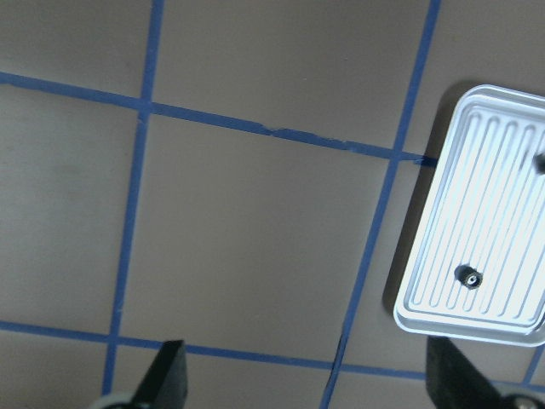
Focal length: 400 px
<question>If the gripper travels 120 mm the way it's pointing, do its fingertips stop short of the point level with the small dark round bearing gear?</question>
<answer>Yes.</answer>
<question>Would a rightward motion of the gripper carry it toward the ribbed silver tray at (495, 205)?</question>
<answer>Yes.</answer>
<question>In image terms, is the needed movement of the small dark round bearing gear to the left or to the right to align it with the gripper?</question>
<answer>left</answer>
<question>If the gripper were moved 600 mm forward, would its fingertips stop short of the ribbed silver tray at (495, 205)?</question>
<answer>No.</answer>
